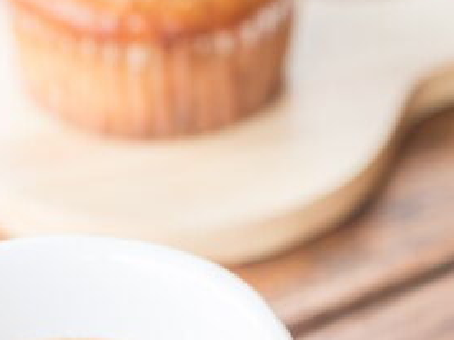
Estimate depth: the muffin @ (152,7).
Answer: 507 mm
